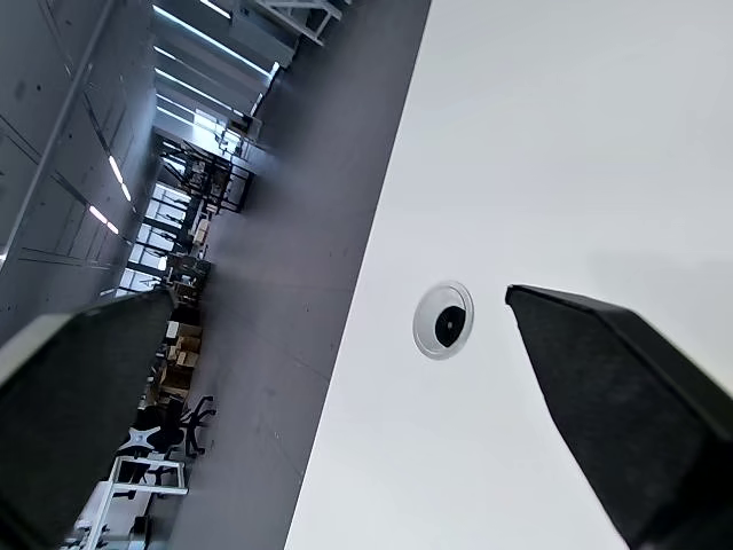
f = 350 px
How far back from the lens is the point at (155, 315) (millimetres)? Digits only.
88
Estimate the distance that separates the point at (431, 187) and the point at (464, 127). Use millimetres. Digits only.
68
Which of the point at (431, 187) and the point at (632, 249) is the camera farther from?
point at (431, 187)
what is distance of the point at (464, 127) to the camera
Use millimetres. Digits only.
366
How far does the camera sit from the point at (124, 422) (millimetres)? Digits only.
76
